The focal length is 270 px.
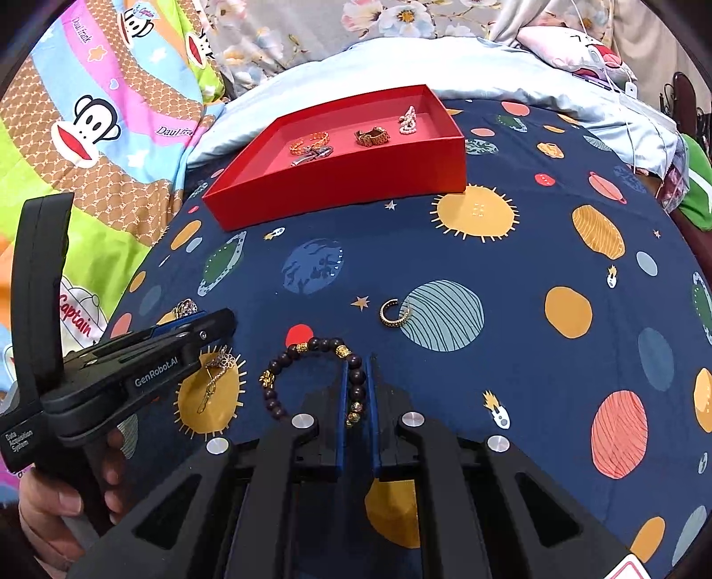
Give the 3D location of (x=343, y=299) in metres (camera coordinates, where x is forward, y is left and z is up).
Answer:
(0.179, 0.009, 0.000)

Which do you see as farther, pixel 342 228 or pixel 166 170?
pixel 166 170

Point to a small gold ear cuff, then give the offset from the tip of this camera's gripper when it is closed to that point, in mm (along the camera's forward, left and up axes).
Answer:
[393, 315], offset (33, -20, 28)

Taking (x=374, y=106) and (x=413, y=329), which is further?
(x=374, y=106)

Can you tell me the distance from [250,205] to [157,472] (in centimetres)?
24.2

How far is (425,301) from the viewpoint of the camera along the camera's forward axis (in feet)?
0.529

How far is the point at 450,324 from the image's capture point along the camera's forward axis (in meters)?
0.148

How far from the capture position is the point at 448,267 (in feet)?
0.561

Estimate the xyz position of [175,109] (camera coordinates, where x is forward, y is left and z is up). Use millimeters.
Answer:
(508, 514, 538)

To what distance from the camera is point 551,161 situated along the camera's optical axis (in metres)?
0.213

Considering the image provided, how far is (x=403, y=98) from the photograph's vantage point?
324 millimetres

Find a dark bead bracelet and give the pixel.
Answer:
[311,345]

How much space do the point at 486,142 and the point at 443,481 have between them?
0.325 m

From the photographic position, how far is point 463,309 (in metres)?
0.151

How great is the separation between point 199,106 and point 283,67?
574mm

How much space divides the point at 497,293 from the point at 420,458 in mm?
121

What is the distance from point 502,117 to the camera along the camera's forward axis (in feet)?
0.940

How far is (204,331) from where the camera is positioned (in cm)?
15.3

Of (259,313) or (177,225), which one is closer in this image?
(259,313)
